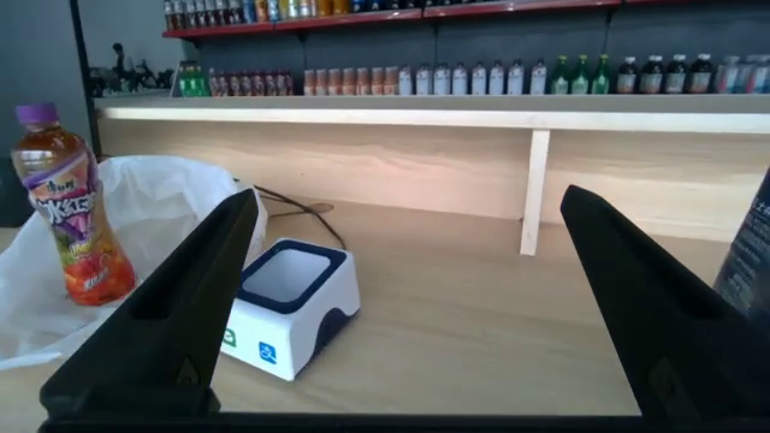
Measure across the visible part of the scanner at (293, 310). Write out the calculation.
True span ≈ 13.1 cm
Opposite edges: (273, 374), (316, 244)
Span in the image = sqrt((316 - 273)^2 + (374 - 244)^2) = 137 px
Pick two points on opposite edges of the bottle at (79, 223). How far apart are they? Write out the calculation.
True span ≈ 22.3 cm
Opposite edges: (31, 106), (112, 301)
Span in the image = sqrt((112 - 31)^2 + (301 - 106)^2) = 211 px
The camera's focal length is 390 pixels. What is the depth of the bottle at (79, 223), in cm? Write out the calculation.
Depth = focal length * true span / span in the image = 390 * 22.3 / 211 = 41.2 cm
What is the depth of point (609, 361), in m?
0.338
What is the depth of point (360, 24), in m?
1.999
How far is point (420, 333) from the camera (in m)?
0.382
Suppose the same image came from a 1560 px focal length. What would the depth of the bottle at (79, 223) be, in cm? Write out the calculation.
Depth = focal length * true span / span in the image = 1560 * 22.3 / 211 = 164.9 cm
